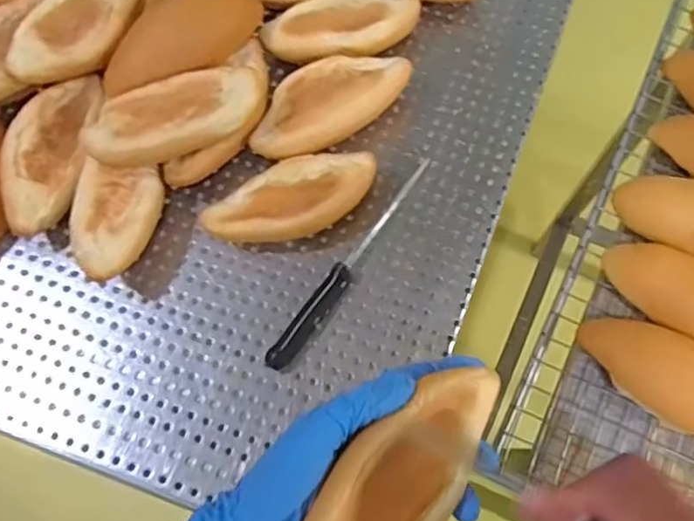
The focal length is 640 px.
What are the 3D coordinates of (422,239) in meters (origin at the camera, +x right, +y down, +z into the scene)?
(0.066, -0.018, 0.545)

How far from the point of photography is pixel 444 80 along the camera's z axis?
58.4 cm

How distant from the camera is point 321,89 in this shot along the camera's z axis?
0.543m

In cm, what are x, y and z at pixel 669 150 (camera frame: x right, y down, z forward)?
(28.5, -9.7, 53.3)

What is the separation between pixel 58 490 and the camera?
1753 millimetres

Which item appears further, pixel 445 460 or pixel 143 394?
pixel 143 394

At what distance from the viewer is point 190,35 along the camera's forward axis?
0.547 m

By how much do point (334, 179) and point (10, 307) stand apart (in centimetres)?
29.1

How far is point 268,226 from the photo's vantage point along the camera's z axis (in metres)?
0.529

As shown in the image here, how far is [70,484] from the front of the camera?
176.8 centimetres

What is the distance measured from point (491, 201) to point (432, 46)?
16.7 cm

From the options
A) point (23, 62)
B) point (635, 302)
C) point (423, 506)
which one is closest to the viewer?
point (423, 506)

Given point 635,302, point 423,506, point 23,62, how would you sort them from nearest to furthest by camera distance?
point 423,506
point 635,302
point 23,62

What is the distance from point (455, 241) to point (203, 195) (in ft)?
0.743

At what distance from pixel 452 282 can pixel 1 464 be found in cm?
159.0

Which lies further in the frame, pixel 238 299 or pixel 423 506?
pixel 238 299

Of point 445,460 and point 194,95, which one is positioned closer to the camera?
point 445,460

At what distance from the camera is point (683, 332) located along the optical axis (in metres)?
0.475

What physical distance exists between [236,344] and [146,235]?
114mm

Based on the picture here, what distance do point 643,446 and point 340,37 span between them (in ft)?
1.394

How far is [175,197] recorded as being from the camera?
576mm

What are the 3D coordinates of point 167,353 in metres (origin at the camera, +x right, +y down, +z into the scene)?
(-0.145, 0.075, 0.541)

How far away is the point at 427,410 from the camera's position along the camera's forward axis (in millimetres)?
340
